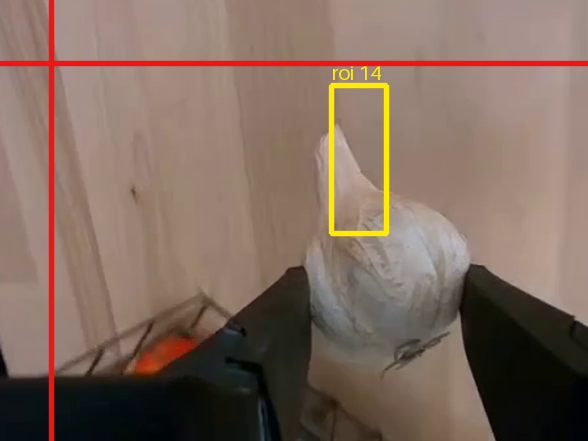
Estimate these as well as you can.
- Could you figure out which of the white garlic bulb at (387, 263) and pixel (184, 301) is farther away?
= pixel (184, 301)
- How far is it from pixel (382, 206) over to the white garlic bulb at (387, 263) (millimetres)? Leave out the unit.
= 15
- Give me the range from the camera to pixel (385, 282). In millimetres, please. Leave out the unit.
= 95
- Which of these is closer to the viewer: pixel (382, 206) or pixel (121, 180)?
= pixel (382, 206)
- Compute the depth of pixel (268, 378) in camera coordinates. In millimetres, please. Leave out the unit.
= 65
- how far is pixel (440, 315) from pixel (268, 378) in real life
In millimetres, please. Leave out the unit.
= 49
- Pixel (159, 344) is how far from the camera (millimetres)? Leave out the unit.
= 239
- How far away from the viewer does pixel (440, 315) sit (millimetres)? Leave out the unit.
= 96
